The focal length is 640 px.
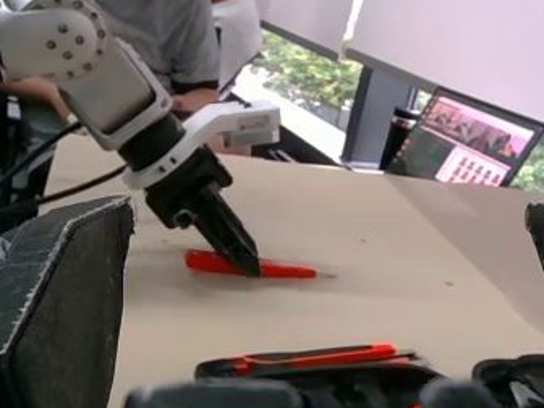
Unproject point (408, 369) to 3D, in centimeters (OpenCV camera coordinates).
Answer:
(7.9, 9.5, 36.6)

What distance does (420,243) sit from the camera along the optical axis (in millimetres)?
614

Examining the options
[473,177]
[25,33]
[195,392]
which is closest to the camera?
[195,392]

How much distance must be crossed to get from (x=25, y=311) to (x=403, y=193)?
71.3cm

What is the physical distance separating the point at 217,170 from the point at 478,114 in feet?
2.33

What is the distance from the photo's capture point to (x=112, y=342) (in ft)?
0.30

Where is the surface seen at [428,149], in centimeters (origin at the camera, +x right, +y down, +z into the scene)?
(27.7, -9.6, 112.3)

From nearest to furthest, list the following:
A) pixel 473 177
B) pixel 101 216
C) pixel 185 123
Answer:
pixel 101 216 < pixel 185 123 < pixel 473 177

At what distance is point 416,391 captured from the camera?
0.36m

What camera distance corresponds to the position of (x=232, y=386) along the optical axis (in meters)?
0.05

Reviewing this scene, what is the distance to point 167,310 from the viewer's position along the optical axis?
1.371 ft

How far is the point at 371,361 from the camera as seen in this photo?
377 mm

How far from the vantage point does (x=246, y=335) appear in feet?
1.34

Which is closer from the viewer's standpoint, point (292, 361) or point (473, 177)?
point (292, 361)

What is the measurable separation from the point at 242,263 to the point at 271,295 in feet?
0.11

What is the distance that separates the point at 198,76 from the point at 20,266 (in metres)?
1.20

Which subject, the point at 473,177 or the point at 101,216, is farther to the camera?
the point at 473,177

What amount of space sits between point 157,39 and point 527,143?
0.65 m

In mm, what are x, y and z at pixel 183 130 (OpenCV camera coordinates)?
(-59, -50, 437)

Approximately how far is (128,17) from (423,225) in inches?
27.02

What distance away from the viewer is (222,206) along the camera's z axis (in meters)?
0.46

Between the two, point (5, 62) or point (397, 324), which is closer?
point (5, 62)

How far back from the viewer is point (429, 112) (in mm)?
1152
